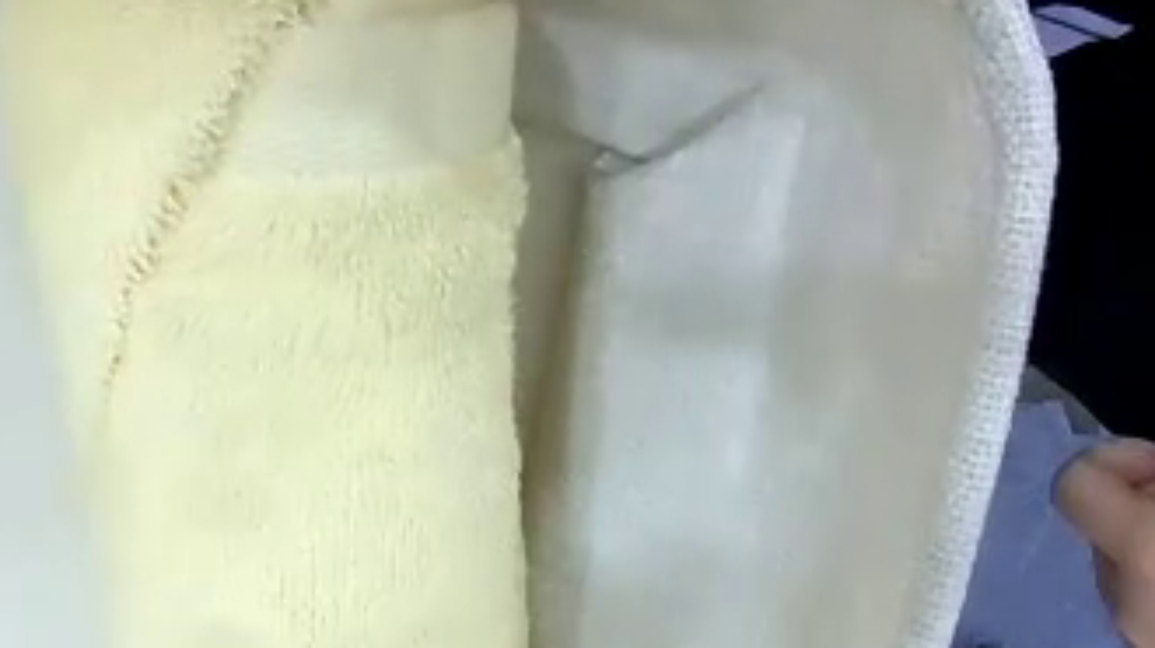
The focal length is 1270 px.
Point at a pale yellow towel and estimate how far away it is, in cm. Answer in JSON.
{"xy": [306, 478], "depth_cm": 18.3}
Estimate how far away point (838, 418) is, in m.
0.194
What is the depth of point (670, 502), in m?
0.233
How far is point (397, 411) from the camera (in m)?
0.182
